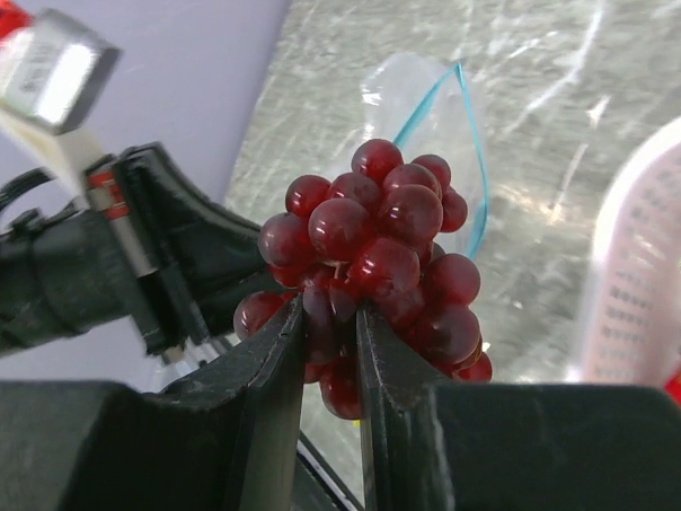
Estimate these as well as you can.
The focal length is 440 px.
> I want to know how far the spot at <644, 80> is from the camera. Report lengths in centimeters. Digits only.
31.2
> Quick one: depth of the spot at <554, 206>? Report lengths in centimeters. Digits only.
34.7
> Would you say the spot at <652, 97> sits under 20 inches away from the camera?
Yes.
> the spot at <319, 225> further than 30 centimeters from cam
No.
